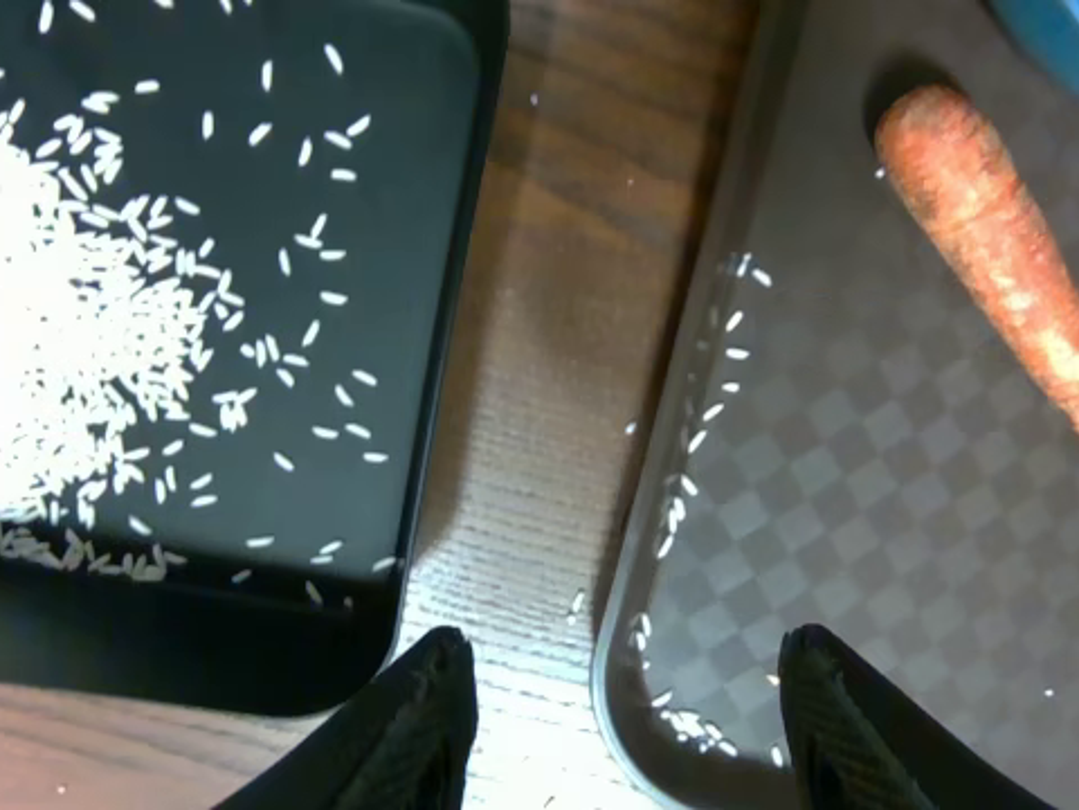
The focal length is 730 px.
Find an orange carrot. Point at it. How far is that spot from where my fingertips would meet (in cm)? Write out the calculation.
Where the fingertips would meet: at (614, 665), depth ≈ 9.5 cm
Orange carrot: at (954, 176), depth ≈ 18.4 cm
Forward = object depth − fingertip depth = 18.4 − 9.5 = 8.9 cm
Right of the fingertips ≈ 8.5 cm
Down from the fingertips ≈ -9.2 cm
Distance = √(forward² + right² + down²) = √(8.9² + 8.5² + (-9.2)²) = 15.4 cm
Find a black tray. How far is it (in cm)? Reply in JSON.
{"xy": [198, 640], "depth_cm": 18.9}
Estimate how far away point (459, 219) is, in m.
0.20
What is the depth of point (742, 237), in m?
0.20
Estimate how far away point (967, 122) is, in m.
0.18
